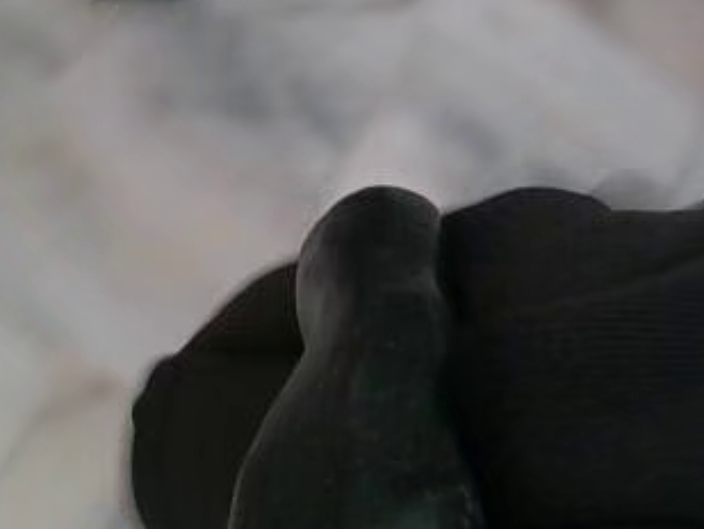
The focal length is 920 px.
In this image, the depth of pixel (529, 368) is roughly 2.7 in.
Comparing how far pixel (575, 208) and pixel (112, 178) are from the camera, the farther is pixel (112, 178).
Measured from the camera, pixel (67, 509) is 28.2 in away.
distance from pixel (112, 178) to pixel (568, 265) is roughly 30.7 in
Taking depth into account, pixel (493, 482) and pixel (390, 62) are 33.5 in apart.
